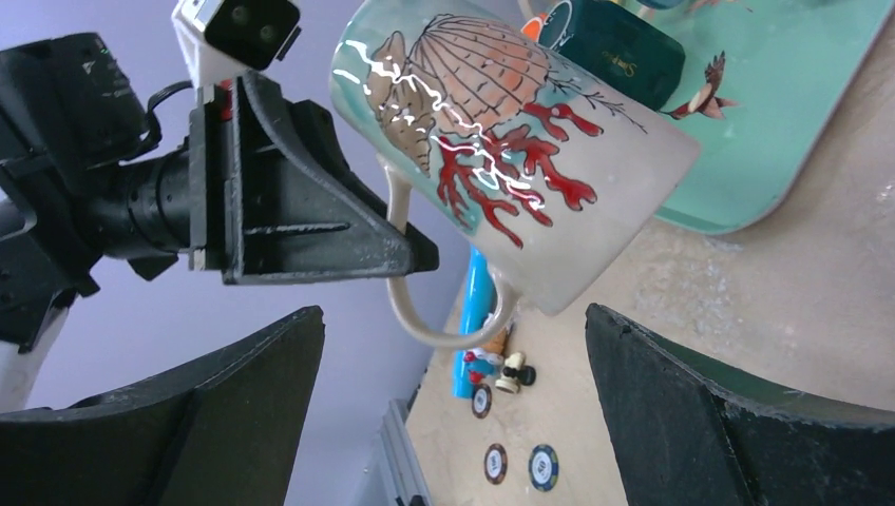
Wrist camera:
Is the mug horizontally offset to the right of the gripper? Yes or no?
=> yes
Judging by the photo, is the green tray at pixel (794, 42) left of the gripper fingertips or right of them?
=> right
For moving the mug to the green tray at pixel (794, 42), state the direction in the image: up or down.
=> up
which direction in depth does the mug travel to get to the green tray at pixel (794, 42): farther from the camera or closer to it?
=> farther
